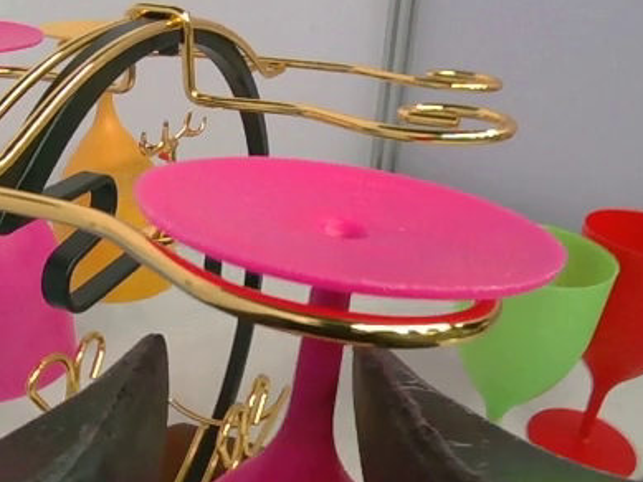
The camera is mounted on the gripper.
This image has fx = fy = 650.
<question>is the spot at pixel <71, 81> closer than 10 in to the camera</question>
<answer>yes</answer>
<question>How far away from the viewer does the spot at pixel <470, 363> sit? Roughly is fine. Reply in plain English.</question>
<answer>Somewhere near 15 in.</answer>
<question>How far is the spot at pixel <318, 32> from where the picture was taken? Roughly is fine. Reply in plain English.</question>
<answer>The spot at pixel <318, 32> sits about 32 in away.</answer>
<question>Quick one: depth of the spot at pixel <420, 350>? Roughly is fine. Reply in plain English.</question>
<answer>Its depth is about 22 in.</answer>
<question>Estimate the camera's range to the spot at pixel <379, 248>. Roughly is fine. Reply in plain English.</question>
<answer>4 in.</answer>
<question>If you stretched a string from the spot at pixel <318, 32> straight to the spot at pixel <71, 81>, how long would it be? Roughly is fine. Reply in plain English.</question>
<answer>Looks like 26 in.</answer>
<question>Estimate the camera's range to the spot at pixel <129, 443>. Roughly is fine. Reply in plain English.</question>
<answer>Close to 4 in.</answer>
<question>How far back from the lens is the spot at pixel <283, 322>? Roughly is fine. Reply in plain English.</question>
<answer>It's 4 in away.</answer>
